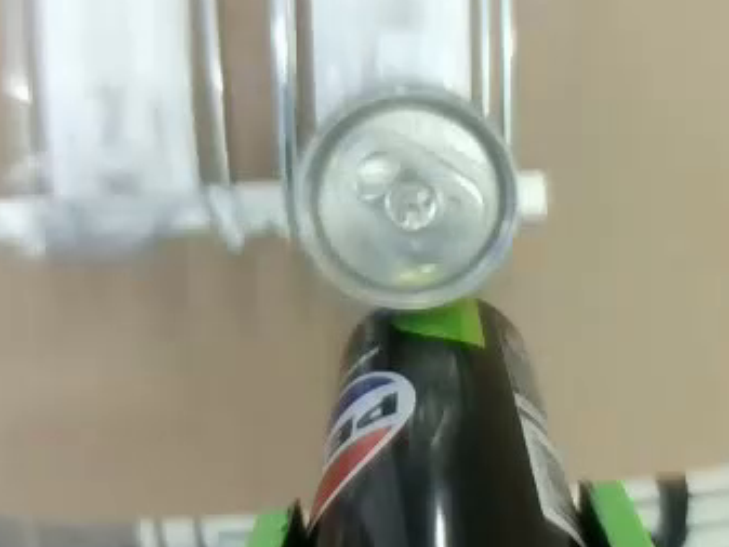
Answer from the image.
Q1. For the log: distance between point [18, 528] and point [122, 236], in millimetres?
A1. 1316 millimetres

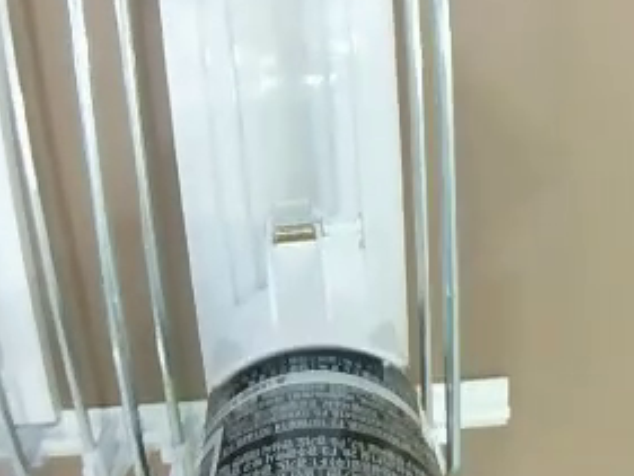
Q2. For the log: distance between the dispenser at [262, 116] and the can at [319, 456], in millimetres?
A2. 121 millimetres

